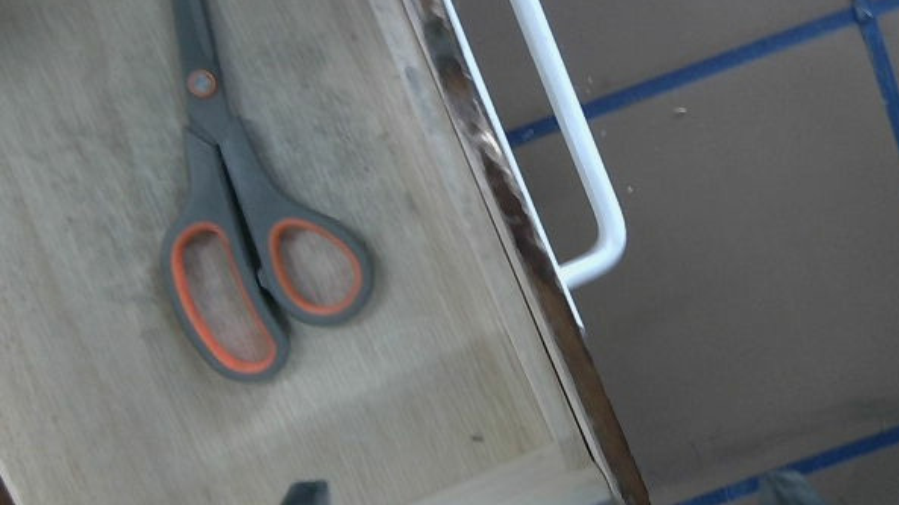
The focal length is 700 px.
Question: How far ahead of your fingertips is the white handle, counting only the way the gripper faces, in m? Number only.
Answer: 0.105

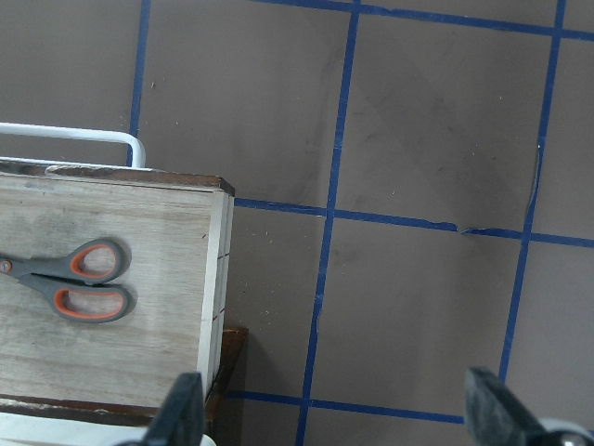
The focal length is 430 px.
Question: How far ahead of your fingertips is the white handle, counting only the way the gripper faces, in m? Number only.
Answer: 0.223

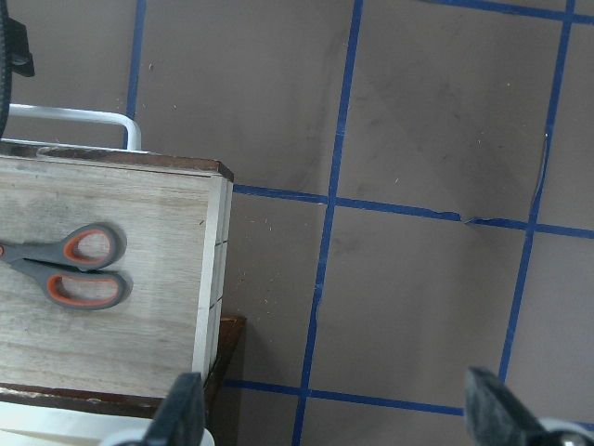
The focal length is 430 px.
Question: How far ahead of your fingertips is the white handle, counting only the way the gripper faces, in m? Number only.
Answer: 0.211

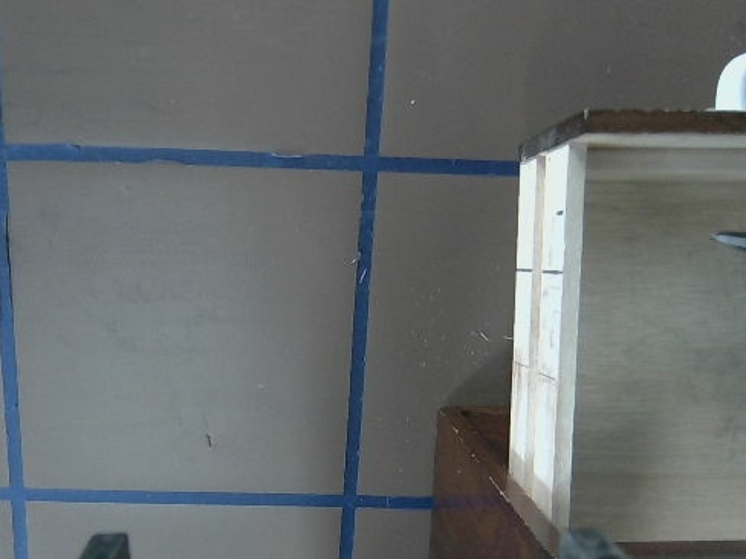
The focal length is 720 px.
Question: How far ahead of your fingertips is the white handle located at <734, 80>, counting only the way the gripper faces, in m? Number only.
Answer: 0.195

